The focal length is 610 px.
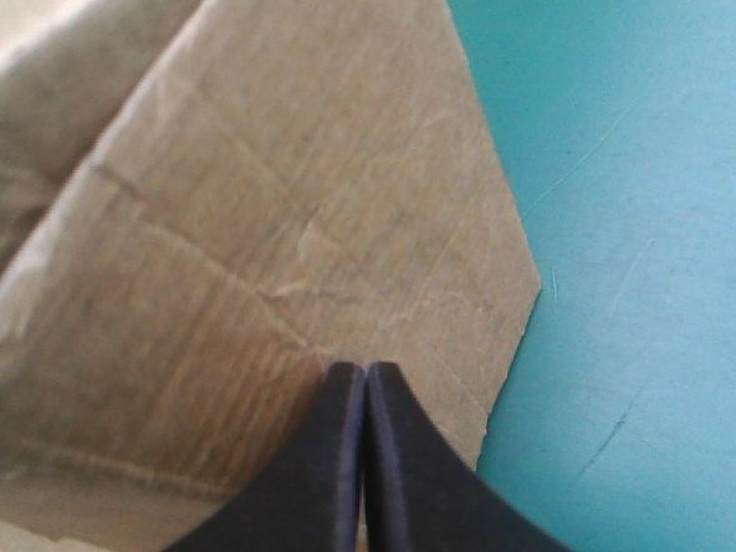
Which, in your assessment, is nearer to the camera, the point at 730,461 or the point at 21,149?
the point at 21,149

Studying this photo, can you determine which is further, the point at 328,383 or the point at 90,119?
the point at 328,383

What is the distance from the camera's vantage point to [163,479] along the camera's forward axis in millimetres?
93

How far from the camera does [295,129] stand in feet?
0.303

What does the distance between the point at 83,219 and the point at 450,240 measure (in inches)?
3.80

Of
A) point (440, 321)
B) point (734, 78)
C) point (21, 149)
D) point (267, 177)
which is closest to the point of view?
point (21, 149)

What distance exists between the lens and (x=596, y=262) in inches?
8.99

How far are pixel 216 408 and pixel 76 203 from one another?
0.138ft

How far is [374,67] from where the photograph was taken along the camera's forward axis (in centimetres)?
10.3

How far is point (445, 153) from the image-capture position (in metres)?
0.134

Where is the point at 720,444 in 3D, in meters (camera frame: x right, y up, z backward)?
(0.109, -0.052, -0.197)

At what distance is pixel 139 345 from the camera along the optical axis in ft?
0.265

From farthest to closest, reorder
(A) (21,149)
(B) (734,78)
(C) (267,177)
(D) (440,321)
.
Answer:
(B) (734,78), (D) (440,321), (C) (267,177), (A) (21,149)

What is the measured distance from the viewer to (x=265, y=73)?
84 mm

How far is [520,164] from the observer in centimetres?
25.3

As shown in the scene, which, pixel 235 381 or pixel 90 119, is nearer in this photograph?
pixel 90 119

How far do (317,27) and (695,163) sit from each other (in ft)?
0.612

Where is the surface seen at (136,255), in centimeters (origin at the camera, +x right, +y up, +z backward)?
(-2.9, 0.3, -7.6)

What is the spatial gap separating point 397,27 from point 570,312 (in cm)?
15.1

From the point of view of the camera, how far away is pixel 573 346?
8.75 inches

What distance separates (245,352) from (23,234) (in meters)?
0.041

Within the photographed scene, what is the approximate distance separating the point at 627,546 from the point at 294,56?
7.20 inches

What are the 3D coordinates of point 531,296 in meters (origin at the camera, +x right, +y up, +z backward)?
(0.059, -0.007, -0.224)
